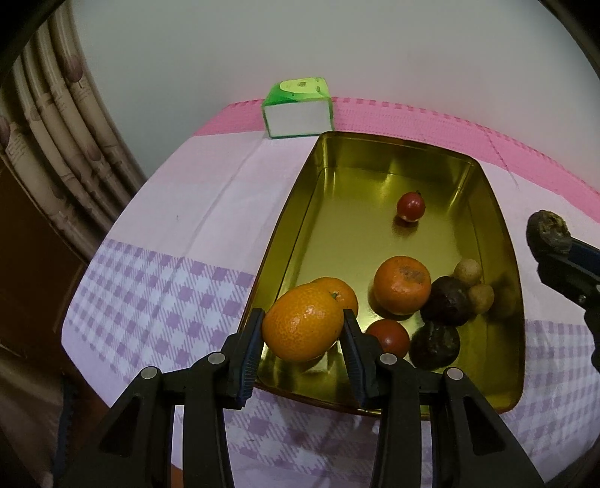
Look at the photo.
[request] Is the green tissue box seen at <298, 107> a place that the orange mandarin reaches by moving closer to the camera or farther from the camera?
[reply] farther
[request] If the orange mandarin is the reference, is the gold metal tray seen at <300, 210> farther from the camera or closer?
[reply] farther
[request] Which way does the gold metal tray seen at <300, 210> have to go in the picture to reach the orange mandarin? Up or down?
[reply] down
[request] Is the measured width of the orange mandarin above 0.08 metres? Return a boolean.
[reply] false
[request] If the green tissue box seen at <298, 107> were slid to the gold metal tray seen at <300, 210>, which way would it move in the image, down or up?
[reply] down
